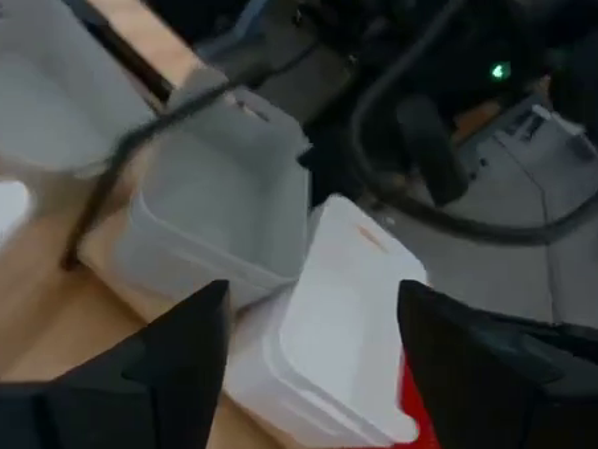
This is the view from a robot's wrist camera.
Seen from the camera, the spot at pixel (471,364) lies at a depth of 7.5 centimeters.
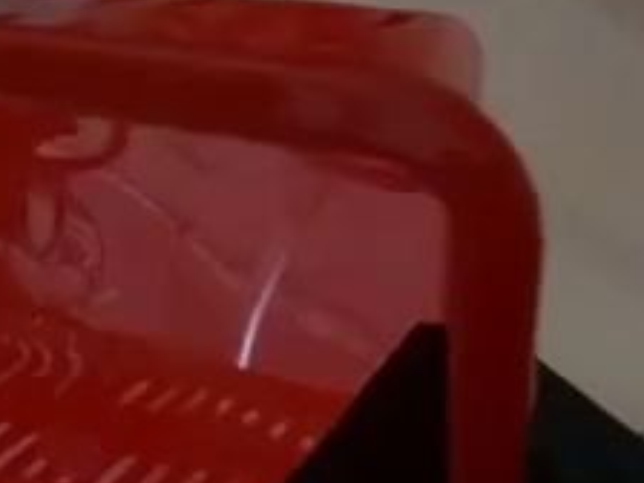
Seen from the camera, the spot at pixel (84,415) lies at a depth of 16.2 centimeters.
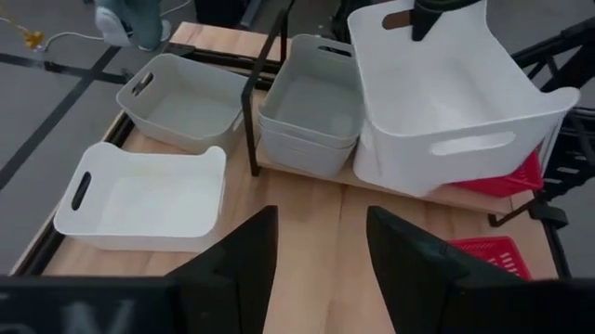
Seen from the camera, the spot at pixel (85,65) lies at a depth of 184.6 centimeters.
